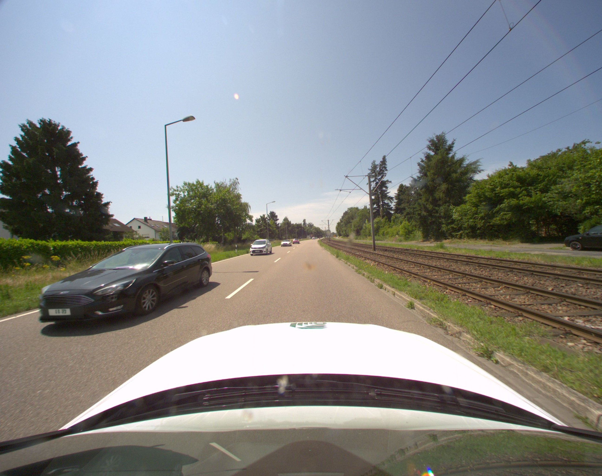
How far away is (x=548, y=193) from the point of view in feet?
54.8

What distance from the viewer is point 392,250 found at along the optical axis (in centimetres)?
1956

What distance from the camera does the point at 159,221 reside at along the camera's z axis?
251 ft

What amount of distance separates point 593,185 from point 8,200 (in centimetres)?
4593

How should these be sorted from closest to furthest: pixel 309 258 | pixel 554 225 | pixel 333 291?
pixel 333 291 < pixel 309 258 < pixel 554 225

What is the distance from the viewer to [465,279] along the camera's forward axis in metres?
7.17

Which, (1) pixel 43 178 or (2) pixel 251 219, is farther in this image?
(2) pixel 251 219

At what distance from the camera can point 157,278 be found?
5415 millimetres

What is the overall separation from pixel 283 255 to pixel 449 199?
23.8 m

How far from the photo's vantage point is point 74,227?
23.3m

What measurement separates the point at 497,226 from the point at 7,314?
2958 cm

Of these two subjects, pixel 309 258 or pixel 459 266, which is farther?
pixel 309 258

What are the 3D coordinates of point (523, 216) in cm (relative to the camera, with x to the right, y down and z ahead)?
(1735, -156, 1794)

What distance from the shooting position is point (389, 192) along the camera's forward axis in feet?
251

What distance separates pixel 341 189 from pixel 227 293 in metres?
17.1

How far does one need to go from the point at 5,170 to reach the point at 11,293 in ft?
86.0

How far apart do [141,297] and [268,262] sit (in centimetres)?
907

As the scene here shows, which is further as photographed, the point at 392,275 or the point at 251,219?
the point at 251,219

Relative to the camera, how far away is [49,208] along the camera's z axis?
21975 millimetres

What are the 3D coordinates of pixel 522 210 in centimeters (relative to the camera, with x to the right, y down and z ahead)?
(1754, -205, 1815)

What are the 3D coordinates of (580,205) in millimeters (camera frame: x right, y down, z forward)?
(18149, -2034, 14823)

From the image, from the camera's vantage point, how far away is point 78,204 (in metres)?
24.5

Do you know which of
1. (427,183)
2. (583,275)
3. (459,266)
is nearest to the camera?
(583,275)
